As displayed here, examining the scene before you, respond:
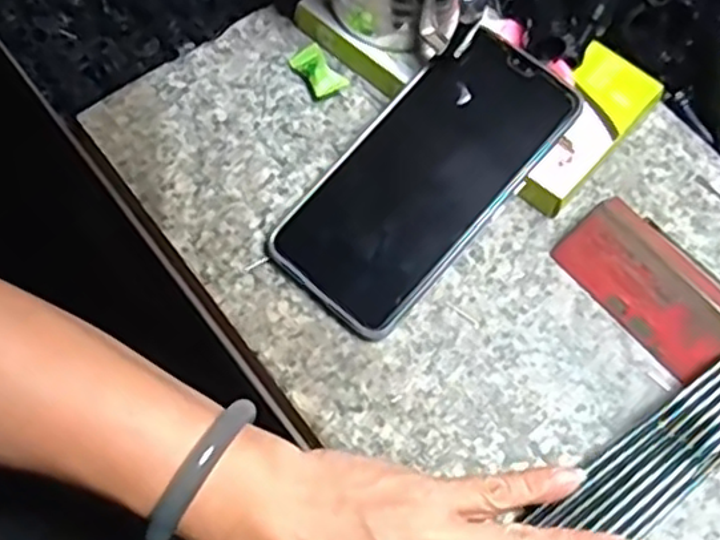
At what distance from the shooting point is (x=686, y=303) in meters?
0.368

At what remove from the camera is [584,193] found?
41.3cm

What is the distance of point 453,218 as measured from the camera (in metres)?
0.371

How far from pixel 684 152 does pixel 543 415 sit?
169 mm

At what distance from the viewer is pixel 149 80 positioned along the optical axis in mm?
427

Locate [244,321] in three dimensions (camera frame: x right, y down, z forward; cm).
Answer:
(-5.5, 2.4, 37.2)

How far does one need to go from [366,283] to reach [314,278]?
0.083 feet

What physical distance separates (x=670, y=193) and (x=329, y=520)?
0.802 feet

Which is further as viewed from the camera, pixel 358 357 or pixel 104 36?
pixel 104 36

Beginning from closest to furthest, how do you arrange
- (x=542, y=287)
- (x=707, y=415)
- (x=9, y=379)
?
(x=9, y=379)
(x=707, y=415)
(x=542, y=287)

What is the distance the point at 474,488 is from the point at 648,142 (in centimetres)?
21.6

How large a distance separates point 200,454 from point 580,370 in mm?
180

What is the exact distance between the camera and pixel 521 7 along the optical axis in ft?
1.383

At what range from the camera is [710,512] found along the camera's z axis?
35.0cm

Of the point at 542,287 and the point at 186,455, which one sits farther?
the point at 542,287

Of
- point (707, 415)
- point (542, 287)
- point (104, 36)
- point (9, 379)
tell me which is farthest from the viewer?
point (104, 36)

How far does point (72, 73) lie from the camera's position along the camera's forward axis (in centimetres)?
42.6

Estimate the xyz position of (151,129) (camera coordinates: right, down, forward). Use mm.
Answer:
(-110, -74, 412)

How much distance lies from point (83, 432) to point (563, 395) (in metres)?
0.211

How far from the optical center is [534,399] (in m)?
0.366

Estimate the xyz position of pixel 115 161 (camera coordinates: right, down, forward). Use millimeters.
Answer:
(-127, -56, 404)

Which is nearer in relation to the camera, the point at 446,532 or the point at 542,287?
the point at 446,532

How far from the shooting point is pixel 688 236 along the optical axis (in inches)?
15.97
